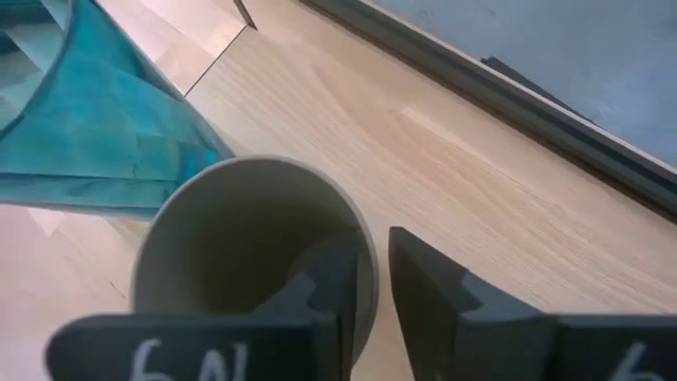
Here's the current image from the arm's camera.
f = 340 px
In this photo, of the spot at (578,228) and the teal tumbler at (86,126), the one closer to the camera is the teal tumbler at (86,126).
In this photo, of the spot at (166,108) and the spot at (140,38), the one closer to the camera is the spot at (166,108).
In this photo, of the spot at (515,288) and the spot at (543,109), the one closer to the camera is the spot at (515,288).
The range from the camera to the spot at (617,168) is 23 centimeters.
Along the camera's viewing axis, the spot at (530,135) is 26 centimeters out.
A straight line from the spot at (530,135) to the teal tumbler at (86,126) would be 28 centimeters long.
